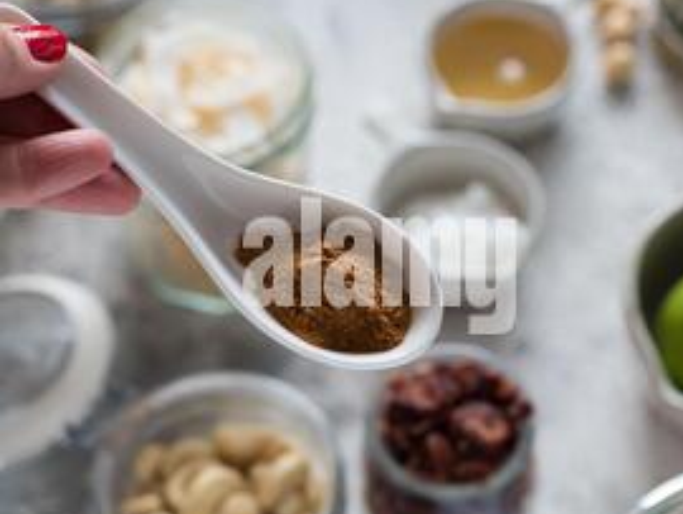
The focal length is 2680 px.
[request] How far does the camera sit from the white ceramic bowl at <464, 170> (cm)? Roughly is fine.
[reply] 108 centimetres.
[request] Distance from camera to the point at <580, 120> minus distance to the jar of dried cranberry at <451, 464>: what is it (cm)? Roughly is fine.
[reply] Roughly 17 centimetres farther from the camera.
[request] What's the depth to the glass jar at <241, 153> (cm)? Roughly is fine.
[reply] Roughly 102 centimetres.
